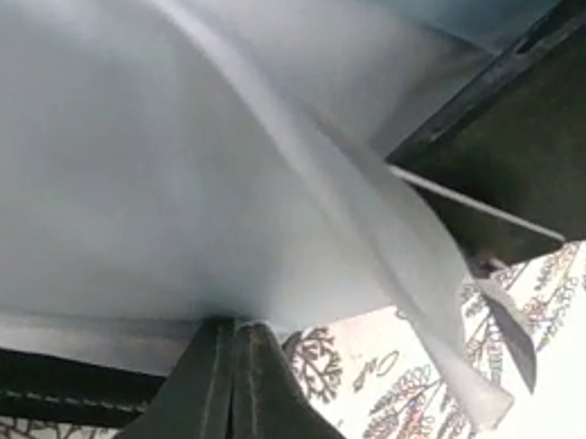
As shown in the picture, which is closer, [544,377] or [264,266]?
[264,266]

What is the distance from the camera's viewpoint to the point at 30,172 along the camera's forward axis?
0.13m

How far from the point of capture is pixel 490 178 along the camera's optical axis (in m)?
0.12

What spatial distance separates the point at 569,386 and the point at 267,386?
11.6 cm

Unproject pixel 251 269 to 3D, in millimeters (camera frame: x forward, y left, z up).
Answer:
(152, 7, -8)

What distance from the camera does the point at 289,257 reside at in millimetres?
155

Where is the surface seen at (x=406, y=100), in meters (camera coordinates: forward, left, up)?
(0.164, -0.019, 0.020)

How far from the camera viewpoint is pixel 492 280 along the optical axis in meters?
0.19

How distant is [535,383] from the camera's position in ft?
0.67

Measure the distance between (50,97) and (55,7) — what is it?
0.039ft

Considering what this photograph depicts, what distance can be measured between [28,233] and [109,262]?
0.01 m

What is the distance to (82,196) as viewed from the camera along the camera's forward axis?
0.444 feet

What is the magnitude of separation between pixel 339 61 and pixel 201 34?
0.03 meters

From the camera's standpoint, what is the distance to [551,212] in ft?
0.42

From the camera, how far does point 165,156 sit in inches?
5.51

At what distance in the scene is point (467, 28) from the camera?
0.545ft

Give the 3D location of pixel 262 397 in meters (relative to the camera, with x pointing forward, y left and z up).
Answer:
(0.108, 0.004, -0.020)

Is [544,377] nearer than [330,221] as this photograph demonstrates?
No

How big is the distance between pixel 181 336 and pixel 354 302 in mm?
33

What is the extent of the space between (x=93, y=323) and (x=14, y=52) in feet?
0.13
